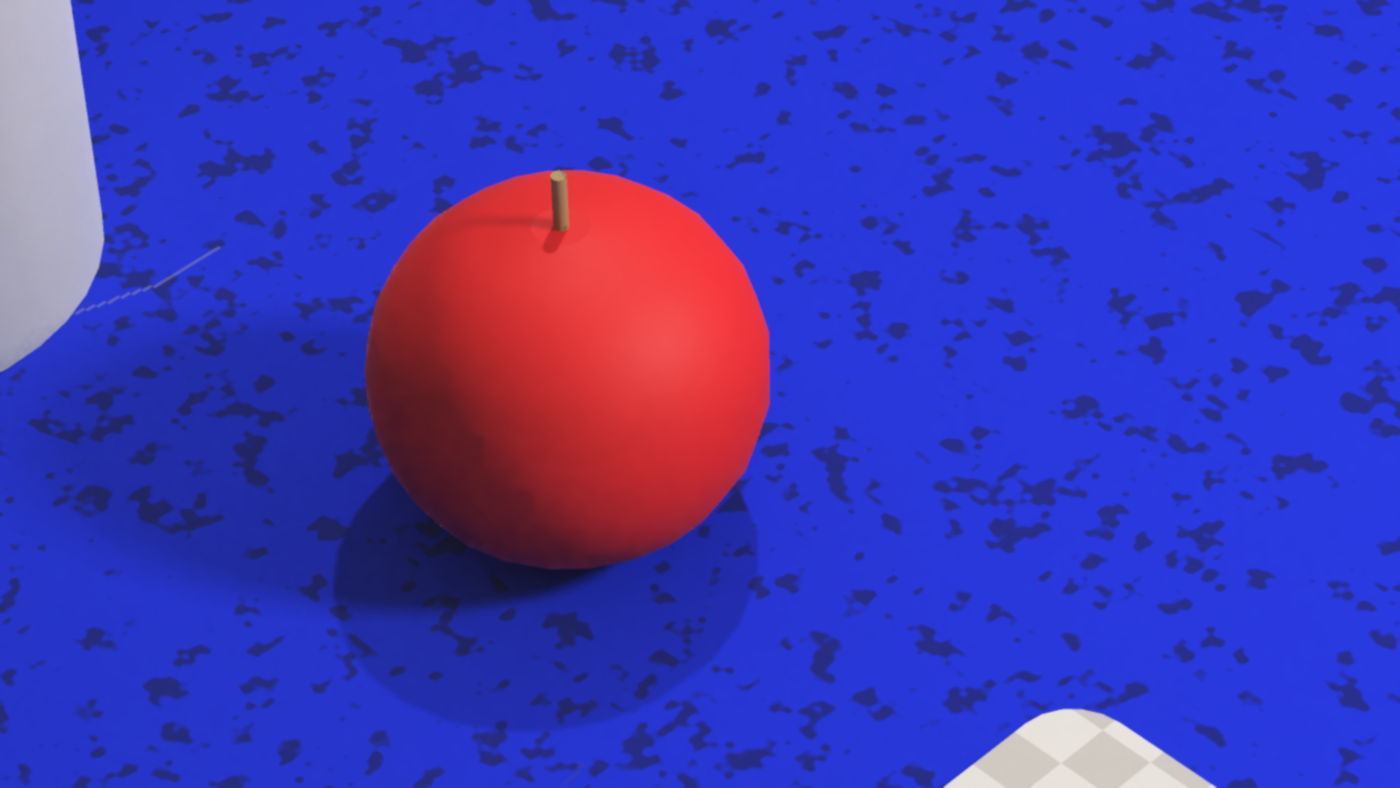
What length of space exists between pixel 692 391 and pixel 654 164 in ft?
0.393

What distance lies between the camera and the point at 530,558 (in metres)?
0.656

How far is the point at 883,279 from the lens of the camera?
0.729m

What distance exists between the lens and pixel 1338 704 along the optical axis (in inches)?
25.61

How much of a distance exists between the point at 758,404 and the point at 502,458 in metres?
0.044

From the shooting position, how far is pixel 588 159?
755 millimetres

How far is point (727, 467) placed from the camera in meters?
0.654

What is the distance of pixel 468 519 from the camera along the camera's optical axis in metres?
0.651

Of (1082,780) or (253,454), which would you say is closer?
(1082,780)

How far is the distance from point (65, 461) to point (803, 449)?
0.124 m

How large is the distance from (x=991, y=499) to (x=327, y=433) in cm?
11.3

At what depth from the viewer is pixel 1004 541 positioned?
2.228 feet

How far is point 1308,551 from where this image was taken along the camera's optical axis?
676 mm

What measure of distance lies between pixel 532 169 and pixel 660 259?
0.113 m

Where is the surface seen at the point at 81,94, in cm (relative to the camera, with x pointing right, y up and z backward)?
(-10.7, 5.2, -71.8)

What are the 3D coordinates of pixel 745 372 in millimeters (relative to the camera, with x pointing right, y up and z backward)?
(7, 3, -651)

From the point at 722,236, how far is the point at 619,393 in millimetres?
107

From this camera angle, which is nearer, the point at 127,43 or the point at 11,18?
the point at 11,18

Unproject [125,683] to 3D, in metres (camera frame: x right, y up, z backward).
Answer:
(-0.091, -0.046, -0.658)

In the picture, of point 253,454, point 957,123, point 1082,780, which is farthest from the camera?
point 957,123

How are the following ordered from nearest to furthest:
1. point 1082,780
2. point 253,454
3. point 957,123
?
1. point 1082,780
2. point 253,454
3. point 957,123

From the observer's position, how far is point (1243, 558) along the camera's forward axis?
2.215 ft
